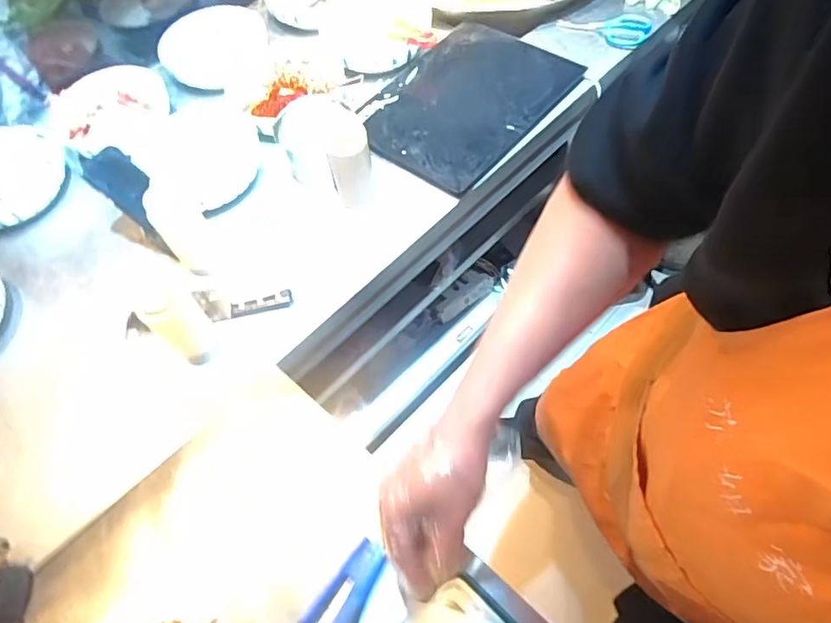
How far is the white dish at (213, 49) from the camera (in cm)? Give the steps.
Opposite edges: (157, 46), (268, 46)
Real span ≈ 24.1 cm
Span in the image = 268 - 157 = 111 px
Focal length ≈ 530 px
Depth = focal length × real span / span in the image = 530 × 24.1 / 111 = 115.1 cm
